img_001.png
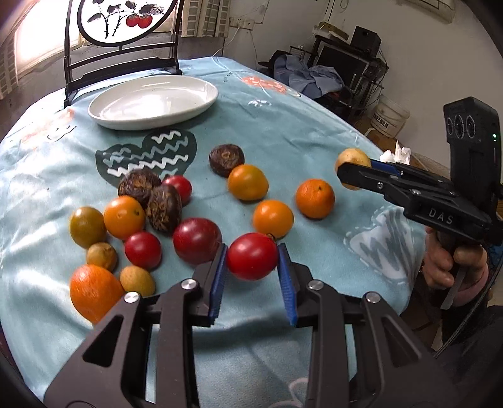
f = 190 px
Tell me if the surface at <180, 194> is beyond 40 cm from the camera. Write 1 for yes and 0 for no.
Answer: 0
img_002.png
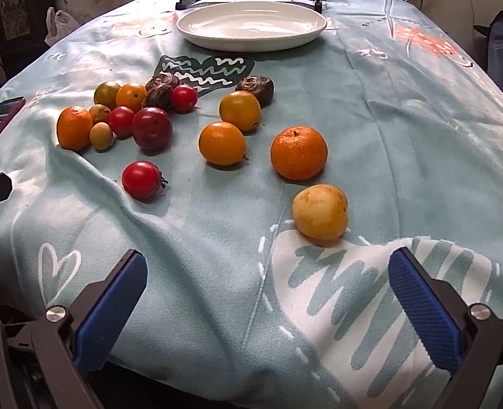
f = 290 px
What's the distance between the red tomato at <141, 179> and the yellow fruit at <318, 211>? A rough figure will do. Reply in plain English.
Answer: Around 13 cm, point to point.
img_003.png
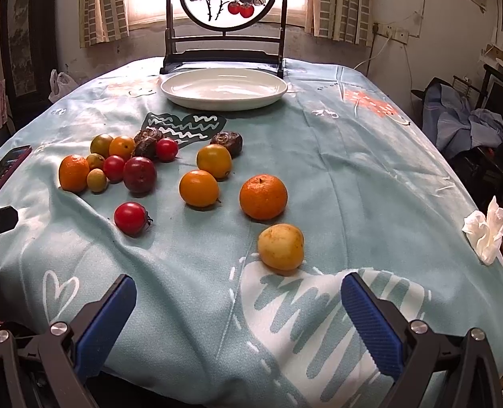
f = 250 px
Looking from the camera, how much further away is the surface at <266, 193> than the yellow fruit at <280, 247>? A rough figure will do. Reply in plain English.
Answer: Depth difference is 4 cm.
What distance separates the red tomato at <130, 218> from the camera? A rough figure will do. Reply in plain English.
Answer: Its depth is about 20 cm.
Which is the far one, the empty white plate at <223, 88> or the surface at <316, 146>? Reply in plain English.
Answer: The empty white plate at <223, 88> is farther.
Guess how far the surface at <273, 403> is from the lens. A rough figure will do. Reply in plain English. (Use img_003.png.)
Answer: Approximately 11 cm.
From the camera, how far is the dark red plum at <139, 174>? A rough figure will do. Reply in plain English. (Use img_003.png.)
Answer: It's roughly 23 cm from the lens.
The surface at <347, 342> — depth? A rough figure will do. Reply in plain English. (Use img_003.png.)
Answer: The depth is 14 cm.
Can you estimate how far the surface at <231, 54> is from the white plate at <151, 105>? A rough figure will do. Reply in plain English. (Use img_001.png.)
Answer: Around 112 cm.
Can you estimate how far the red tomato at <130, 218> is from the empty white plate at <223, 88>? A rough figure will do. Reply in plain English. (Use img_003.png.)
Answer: 41 cm or so.
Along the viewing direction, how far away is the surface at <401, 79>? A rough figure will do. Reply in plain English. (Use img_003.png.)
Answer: That's 110 cm.
